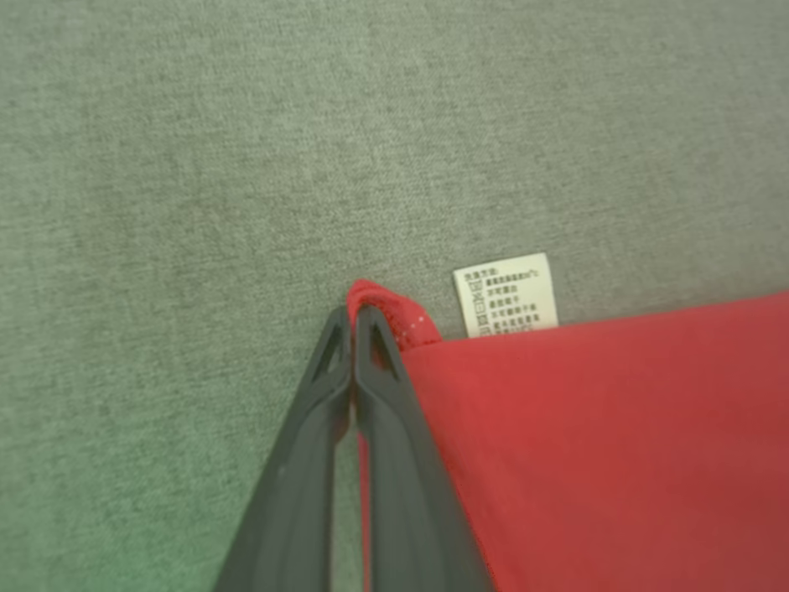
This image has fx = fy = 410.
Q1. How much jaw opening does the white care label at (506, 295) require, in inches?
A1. 0.8 inches

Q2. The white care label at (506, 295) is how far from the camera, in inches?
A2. 4.5 inches

